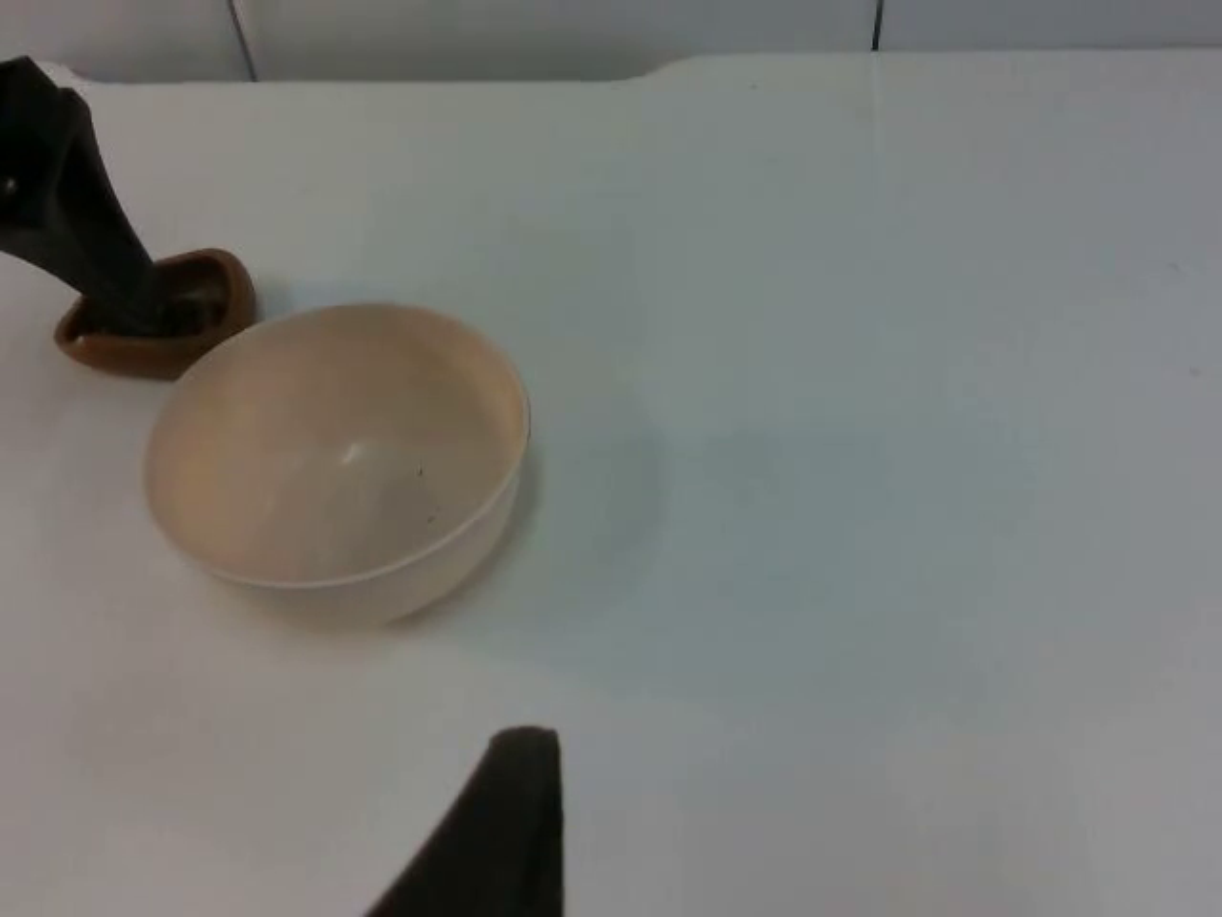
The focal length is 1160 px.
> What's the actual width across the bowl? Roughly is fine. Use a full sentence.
To fit around the bowl, the fingers should spread 6 inches.
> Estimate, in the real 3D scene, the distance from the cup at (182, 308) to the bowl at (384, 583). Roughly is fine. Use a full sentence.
In the real scene, the cup and the bowl are separated by 10 inches, point to point.
